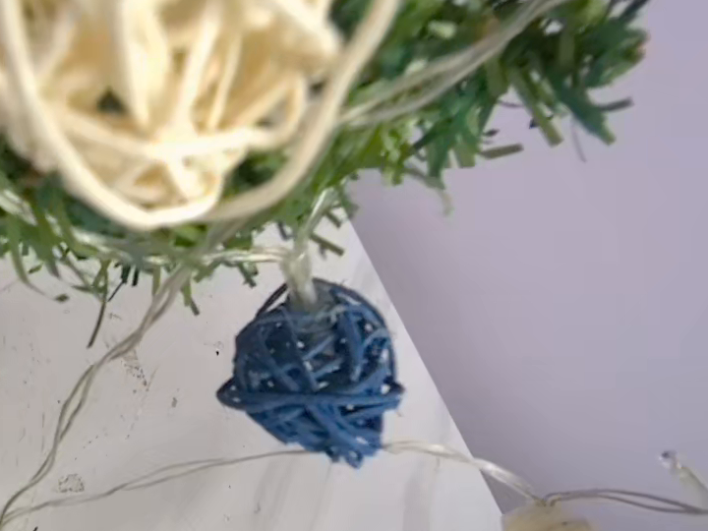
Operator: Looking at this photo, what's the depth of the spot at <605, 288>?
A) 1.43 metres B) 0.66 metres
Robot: B
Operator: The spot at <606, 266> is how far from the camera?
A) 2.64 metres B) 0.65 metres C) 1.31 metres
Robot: B
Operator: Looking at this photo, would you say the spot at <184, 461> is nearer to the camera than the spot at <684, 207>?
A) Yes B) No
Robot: A
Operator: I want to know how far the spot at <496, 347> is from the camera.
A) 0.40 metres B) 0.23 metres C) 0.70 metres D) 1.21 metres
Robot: C
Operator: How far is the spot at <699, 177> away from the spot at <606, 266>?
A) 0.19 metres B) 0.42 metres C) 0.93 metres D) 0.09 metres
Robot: D
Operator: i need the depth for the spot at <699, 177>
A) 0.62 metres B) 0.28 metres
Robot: A
